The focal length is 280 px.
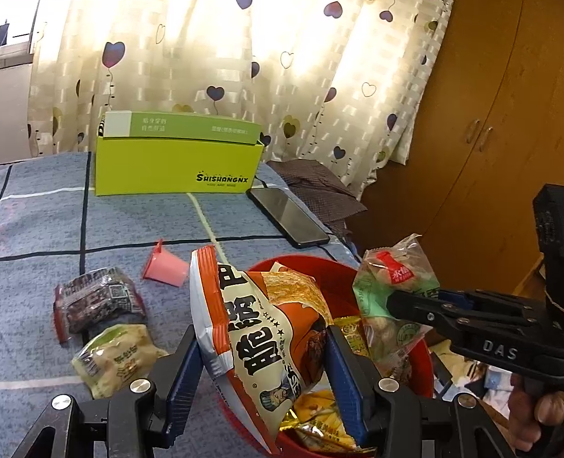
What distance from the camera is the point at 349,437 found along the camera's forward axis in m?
0.160

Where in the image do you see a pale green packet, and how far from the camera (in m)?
[117, 359], 0.167 m

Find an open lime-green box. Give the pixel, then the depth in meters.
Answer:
(176, 160), 0.393 meters

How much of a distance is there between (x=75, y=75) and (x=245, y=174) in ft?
1.510

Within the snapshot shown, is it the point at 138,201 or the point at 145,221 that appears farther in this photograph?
the point at 138,201

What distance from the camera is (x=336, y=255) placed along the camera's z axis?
423 millimetres

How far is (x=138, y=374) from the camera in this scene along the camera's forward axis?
0.548 feet

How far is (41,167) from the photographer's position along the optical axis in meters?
0.352

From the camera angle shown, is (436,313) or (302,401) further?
(302,401)

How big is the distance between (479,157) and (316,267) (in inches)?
32.29

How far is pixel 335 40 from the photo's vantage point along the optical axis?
683mm

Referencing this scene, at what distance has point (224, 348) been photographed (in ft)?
0.288

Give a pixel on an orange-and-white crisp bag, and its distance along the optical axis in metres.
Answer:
[258,342], 0.094 metres

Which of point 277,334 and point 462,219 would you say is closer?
point 277,334

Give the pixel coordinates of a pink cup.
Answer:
(165,269)

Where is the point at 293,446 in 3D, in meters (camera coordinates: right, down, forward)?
(0.010, 0.132, 0.132)

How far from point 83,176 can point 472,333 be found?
1.736 feet

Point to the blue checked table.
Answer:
(14, 238)

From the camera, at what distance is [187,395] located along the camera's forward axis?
75 millimetres

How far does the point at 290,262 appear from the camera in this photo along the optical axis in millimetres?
292

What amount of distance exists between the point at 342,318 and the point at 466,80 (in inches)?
38.69

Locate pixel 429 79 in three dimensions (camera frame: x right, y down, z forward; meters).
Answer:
(0.570, -0.586, 0.849)

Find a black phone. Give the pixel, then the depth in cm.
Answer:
(287,217), 46.0 cm
